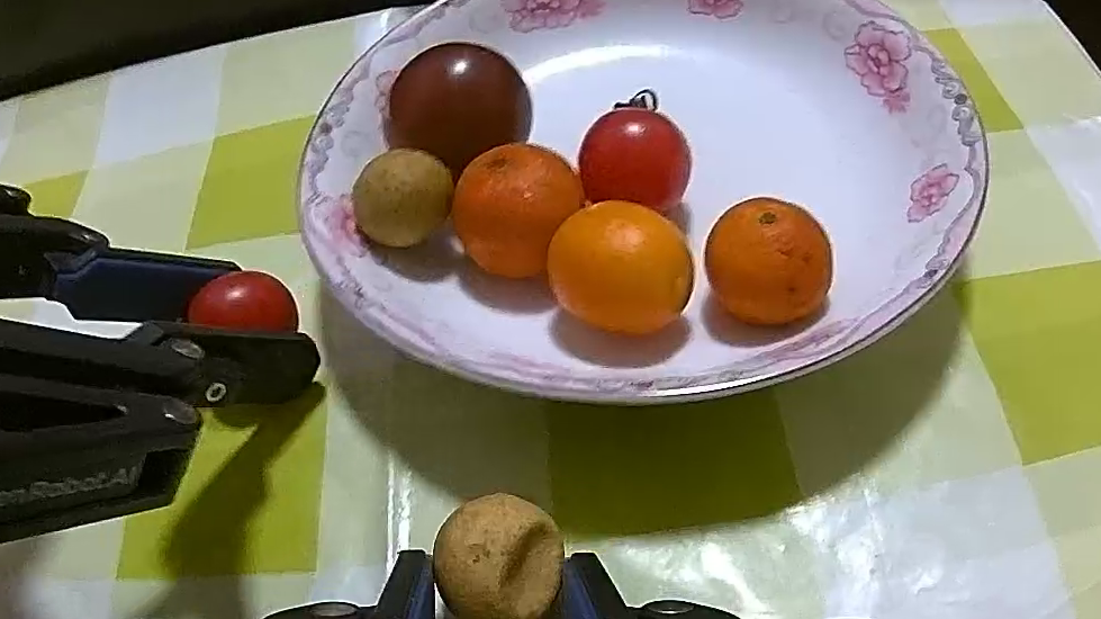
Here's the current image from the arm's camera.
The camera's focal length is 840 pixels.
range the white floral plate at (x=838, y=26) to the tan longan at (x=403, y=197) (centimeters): 14.8
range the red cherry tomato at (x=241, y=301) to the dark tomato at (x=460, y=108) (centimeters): 7.7
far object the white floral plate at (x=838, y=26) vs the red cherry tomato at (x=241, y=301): white floral plate
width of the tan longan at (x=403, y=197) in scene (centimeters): 2.6
